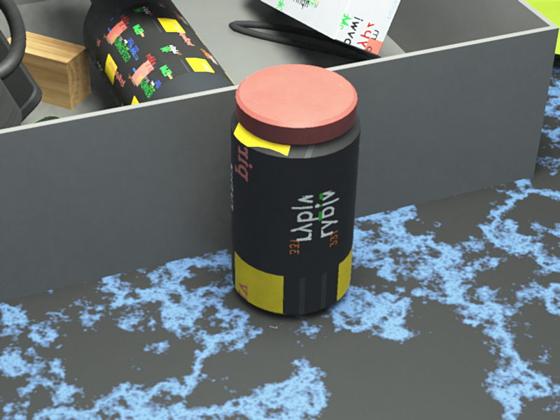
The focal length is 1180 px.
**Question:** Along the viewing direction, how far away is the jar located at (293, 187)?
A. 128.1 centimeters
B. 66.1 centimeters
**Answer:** B

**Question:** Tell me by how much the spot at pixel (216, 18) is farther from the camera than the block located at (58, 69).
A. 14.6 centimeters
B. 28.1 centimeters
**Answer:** A

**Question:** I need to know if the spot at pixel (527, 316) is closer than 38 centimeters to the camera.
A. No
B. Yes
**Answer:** A

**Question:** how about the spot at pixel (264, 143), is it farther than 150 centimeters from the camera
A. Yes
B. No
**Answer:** B

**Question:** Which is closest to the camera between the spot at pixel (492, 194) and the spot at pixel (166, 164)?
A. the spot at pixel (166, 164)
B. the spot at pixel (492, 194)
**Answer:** A

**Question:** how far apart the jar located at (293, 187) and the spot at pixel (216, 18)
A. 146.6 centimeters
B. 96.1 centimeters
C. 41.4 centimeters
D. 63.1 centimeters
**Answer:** C

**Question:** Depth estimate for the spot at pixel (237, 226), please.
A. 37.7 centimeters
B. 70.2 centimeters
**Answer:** B

